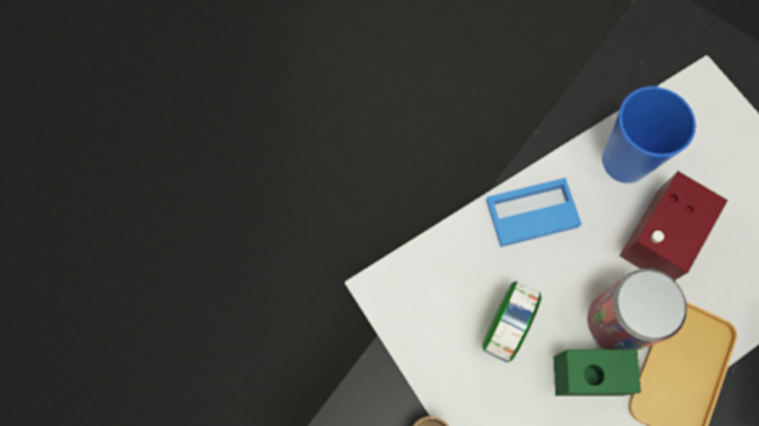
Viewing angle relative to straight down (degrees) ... 19
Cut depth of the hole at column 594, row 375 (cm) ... 2.7
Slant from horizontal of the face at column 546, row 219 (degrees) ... 0
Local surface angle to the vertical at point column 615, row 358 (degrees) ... 90
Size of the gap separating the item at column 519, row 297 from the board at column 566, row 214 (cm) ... 5.4
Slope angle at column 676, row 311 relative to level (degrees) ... 1
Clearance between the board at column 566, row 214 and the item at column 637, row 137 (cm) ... 5.3
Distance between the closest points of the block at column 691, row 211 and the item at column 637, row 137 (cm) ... 1.6
